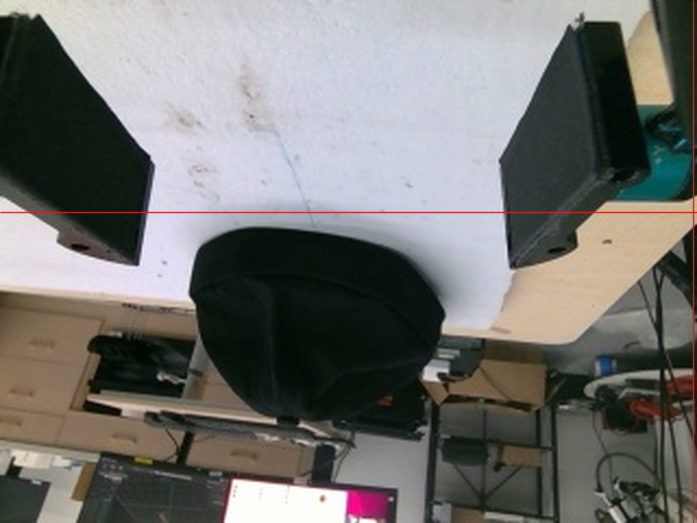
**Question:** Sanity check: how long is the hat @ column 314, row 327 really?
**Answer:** 18 centimeters

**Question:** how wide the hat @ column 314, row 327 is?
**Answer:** 13 centimeters

